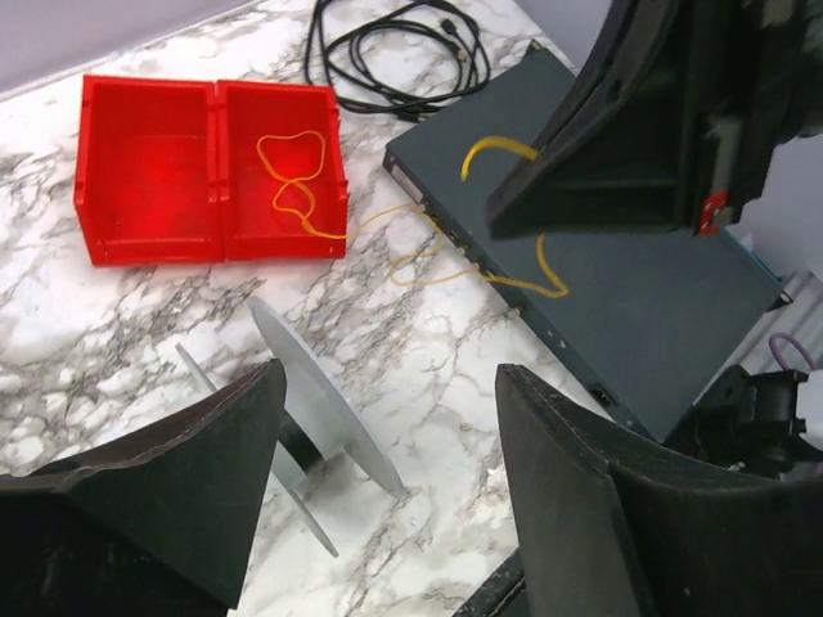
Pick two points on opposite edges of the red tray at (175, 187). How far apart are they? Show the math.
True size ≈ 18.3 cm
Edge pixels: (211, 82), (211, 262)
Size in the image = 262 − 82 = 180 px
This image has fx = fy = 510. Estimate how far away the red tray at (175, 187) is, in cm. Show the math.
Distance = focal length × true size / size in the image = 510 × 18.3 / 180 = 51.9 cm
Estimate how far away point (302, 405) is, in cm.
36.7
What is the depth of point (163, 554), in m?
0.077
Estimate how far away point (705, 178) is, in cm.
18.3
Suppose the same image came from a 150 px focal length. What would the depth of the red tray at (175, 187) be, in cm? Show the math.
Distance = focal length × true size / size in the image = 150 × 18.3 / 180 = 15.2 cm
